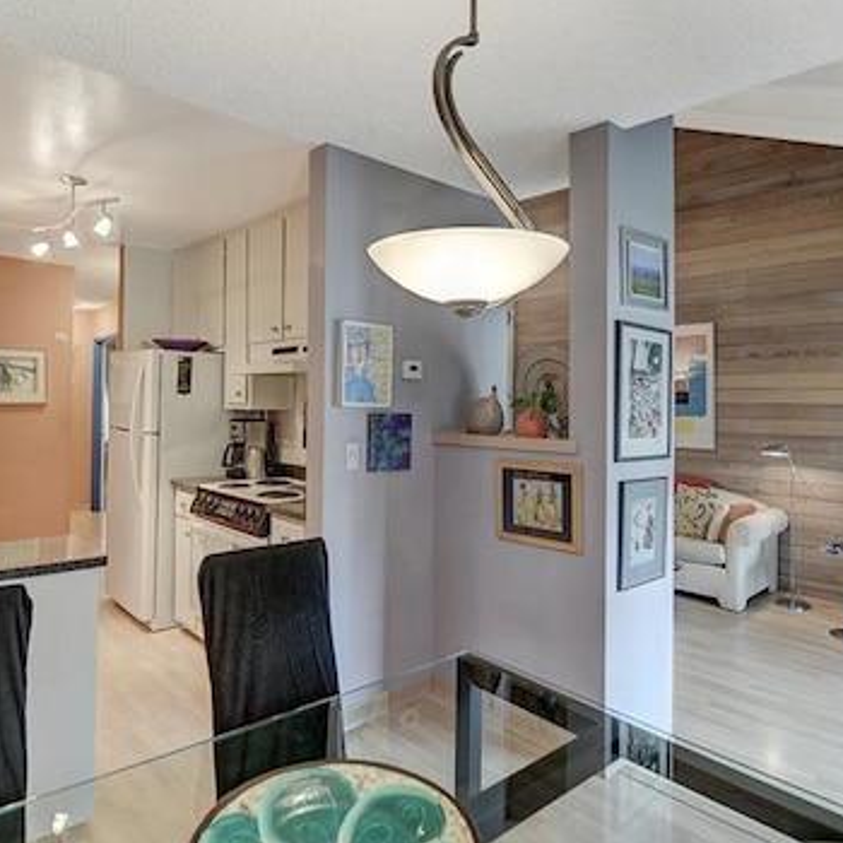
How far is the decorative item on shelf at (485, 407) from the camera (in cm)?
316.5
